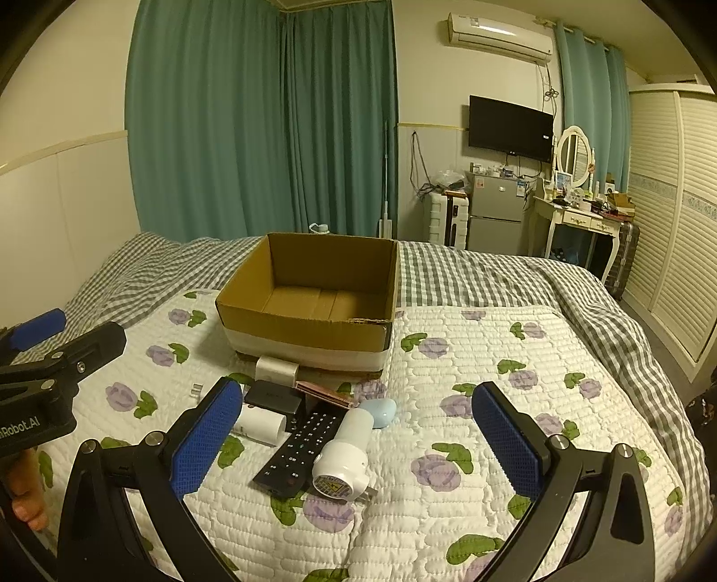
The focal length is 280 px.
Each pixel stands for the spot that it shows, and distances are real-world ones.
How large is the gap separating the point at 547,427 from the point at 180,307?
0.60 metres

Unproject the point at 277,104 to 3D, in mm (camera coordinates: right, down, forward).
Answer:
(-660, -1601, 1772)

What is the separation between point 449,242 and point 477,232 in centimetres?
22.1

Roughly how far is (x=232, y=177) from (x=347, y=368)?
1563 millimetres

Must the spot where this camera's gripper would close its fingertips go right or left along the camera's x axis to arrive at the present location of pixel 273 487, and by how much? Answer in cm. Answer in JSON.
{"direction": "left", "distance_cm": 7.3}

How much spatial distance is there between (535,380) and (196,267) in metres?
0.69

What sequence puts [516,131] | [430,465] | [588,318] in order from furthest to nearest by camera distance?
[516,131]
[588,318]
[430,465]

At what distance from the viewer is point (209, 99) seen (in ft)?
3.44

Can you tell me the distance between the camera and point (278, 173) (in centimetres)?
202.1

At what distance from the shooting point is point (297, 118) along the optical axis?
1.96m

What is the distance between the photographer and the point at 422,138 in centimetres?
188.4

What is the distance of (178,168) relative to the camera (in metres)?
1.02

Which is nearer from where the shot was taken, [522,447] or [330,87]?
[522,447]

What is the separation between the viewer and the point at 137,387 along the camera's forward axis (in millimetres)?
254

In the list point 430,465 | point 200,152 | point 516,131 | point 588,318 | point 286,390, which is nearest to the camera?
point 430,465

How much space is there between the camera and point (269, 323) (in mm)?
308

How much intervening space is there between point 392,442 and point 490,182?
186.8cm

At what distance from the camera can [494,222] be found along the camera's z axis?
173.4 centimetres

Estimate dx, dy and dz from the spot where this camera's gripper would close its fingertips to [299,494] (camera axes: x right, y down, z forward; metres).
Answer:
(-0.053, 0.133, 0.066)

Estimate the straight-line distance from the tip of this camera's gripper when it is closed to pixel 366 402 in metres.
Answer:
0.20

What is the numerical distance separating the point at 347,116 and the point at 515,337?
2220 millimetres

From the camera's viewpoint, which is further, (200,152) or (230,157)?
(230,157)

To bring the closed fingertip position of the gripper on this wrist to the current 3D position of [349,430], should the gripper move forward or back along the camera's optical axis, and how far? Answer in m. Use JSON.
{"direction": "forward", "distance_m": 0.119}

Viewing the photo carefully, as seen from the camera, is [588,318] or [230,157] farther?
[230,157]

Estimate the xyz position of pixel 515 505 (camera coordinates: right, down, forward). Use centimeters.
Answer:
(14.6, 19.0, 17.2)

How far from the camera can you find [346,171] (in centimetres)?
217.3

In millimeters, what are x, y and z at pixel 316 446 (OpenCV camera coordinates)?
(-41, 143, 242)
